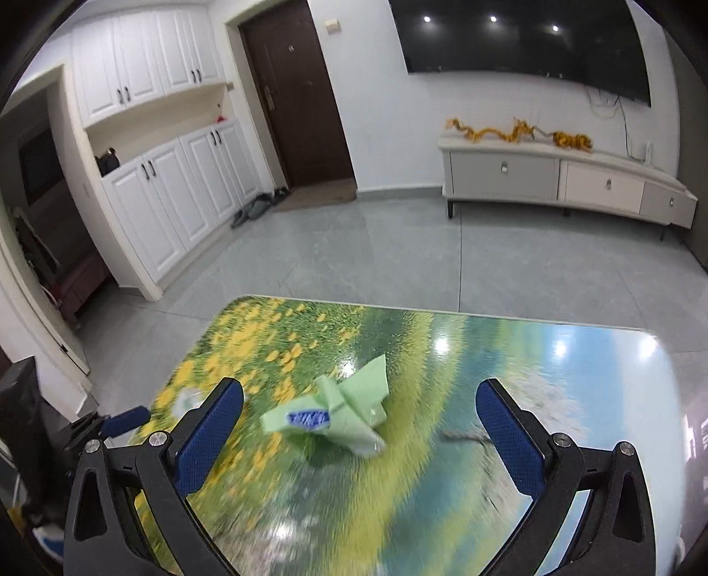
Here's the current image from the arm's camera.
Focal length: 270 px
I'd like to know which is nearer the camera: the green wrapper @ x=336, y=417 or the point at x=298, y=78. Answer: the green wrapper @ x=336, y=417
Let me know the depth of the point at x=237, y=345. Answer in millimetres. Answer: 309 mm
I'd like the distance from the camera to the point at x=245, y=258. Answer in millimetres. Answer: 1618 mm
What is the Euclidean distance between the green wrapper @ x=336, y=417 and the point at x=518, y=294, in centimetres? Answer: 92.7 cm
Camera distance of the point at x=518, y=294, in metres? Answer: 0.880 m
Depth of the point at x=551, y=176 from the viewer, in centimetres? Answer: 101.7 cm
